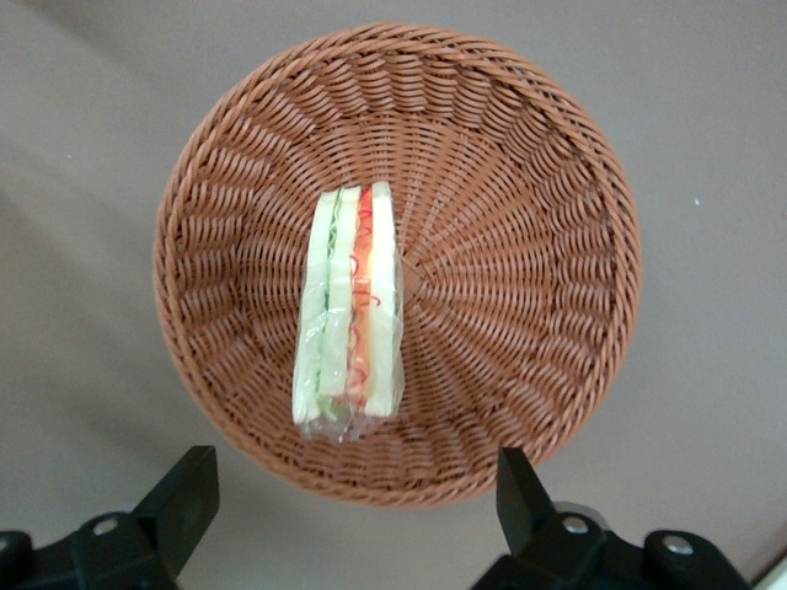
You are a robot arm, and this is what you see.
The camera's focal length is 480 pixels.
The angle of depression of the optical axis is 80 deg.
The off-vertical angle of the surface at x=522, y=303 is 86 deg.
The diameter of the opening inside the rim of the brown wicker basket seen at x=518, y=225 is 274 millimetres.
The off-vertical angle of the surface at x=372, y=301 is 52 deg.
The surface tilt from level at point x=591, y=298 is 63 deg.
